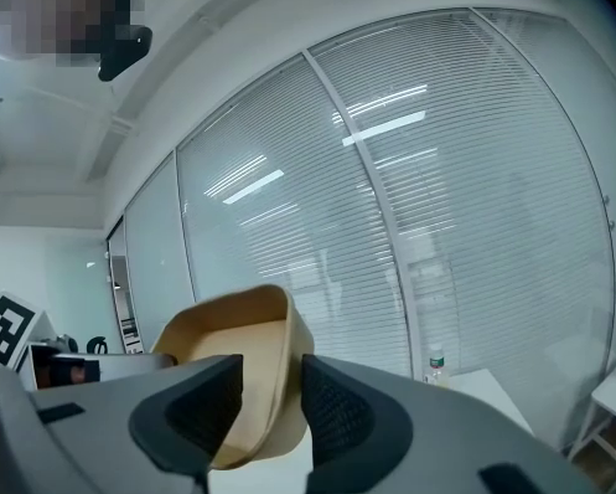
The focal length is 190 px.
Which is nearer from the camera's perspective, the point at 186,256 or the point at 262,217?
the point at 262,217

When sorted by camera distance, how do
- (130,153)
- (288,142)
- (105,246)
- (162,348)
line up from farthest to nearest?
(105,246)
(130,153)
(288,142)
(162,348)

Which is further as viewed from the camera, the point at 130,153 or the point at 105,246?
the point at 105,246

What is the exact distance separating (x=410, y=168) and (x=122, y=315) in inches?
124.75

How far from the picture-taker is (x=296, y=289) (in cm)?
75.5

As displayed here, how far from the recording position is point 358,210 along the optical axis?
69.9 centimetres

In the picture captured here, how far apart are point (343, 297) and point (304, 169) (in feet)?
1.77

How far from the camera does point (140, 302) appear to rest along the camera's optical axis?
3.966 ft

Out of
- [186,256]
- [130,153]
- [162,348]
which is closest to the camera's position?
[162,348]

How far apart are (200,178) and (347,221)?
2.926ft

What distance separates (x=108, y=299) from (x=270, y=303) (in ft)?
9.83

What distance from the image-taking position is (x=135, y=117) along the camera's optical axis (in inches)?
54.55

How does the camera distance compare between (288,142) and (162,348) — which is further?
(288,142)

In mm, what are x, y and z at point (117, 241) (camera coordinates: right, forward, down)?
(-2355, 1625, -141)

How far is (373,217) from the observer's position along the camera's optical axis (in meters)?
0.68

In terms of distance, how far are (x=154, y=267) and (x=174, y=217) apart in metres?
0.45

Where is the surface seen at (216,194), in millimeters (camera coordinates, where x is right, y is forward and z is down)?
(-489, 931, -299)

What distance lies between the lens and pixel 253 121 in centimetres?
87.7

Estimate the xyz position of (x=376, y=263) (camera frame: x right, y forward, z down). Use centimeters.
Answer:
(24.6, 66.8, 5.7)

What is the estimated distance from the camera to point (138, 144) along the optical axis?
132.1 centimetres

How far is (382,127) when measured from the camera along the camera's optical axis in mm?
680

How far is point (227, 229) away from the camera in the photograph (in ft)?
2.92

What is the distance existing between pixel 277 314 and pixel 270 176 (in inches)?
31.18
